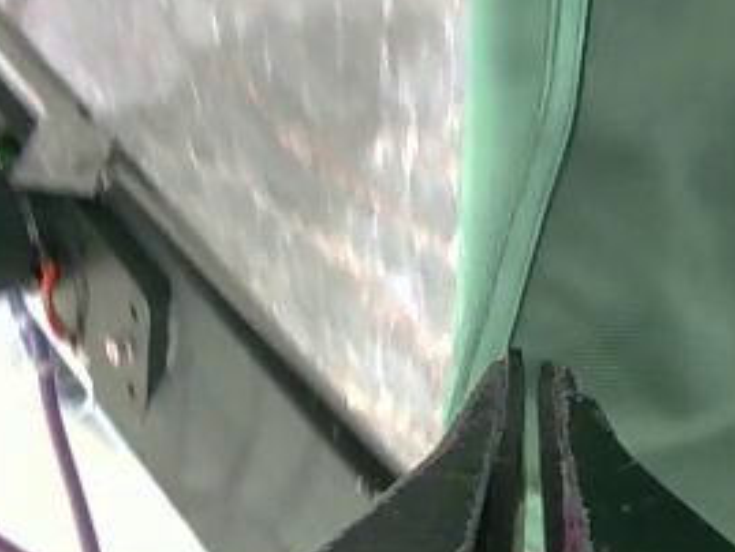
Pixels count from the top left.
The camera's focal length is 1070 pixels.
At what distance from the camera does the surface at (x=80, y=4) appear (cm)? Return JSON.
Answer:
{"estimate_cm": 37.8}
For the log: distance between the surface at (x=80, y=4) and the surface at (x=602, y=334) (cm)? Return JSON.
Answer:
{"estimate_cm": 24.1}
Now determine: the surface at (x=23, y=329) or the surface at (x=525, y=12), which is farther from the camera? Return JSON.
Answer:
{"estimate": "surface at (x=23, y=329)"}
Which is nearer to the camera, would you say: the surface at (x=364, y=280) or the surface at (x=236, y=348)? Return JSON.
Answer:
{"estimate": "surface at (x=364, y=280)"}
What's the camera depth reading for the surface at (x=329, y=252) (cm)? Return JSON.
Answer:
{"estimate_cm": 29.6}
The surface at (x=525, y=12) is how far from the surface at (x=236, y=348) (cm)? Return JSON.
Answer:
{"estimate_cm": 18.8}
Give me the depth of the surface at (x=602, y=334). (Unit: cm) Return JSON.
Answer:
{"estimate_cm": 21.4}
